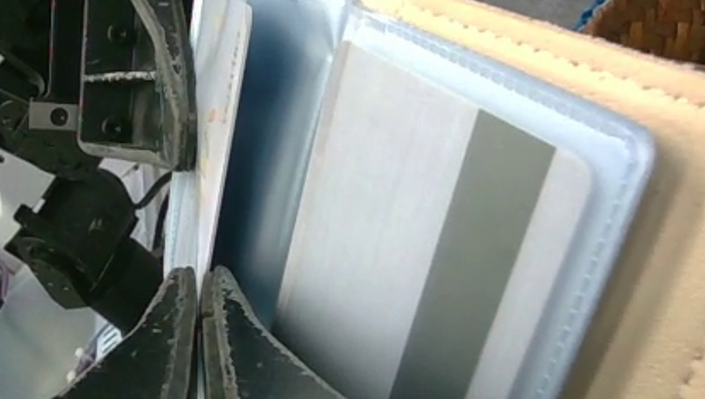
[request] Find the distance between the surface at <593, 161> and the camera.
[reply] 0.084 m.
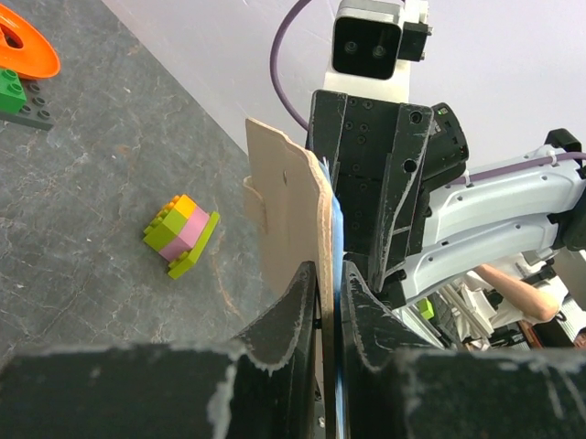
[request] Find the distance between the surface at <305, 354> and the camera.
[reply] 0.068 m.
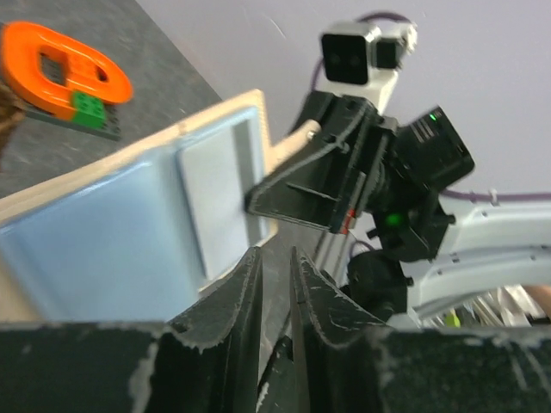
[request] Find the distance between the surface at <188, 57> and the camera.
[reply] 0.754 m.
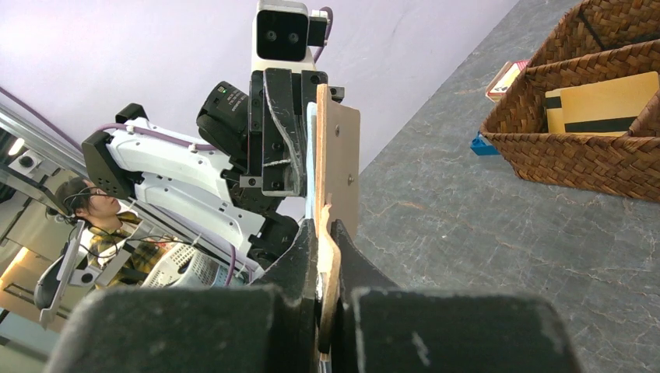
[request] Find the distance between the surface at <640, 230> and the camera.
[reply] 0.256 m.
